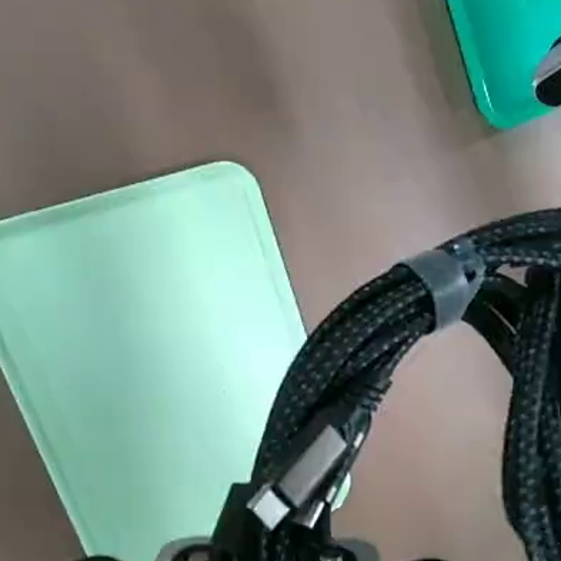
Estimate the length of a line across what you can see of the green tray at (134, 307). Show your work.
Real size: about 27.1 cm
Edges: (23, 416), (292, 293)
Size in the image = sqrt((292 - 23)^2 + (416 - 293)^2) = 296 px
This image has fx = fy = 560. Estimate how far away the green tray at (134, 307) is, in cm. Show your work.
Distance from the camera = focal length * real size / size in the image = 560 * 27.1 / 296 = 51.3 cm
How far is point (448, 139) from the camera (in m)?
0.637
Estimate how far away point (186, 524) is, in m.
0.543
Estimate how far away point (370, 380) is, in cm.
14.8
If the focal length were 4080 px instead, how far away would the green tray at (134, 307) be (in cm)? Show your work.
Distance from the camera = focal length * real size / size in the image = 4080 * 27.1 / 296 = 373.5 cm
